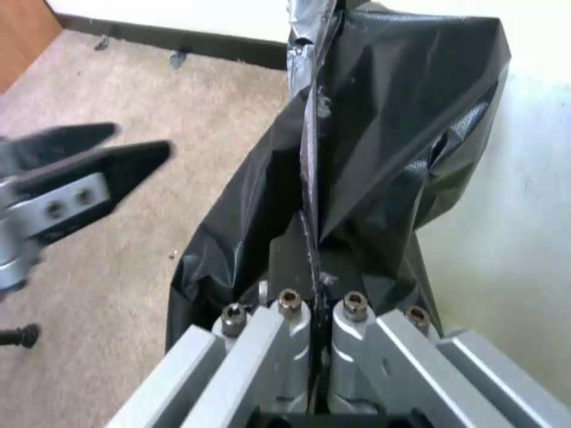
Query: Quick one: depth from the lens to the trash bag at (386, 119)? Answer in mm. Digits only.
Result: 121
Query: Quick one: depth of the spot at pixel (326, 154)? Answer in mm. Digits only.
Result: 130
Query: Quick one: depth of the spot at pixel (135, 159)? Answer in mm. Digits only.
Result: 169
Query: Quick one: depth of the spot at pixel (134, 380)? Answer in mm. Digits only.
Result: 480
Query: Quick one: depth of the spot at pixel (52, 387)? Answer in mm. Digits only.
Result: 521
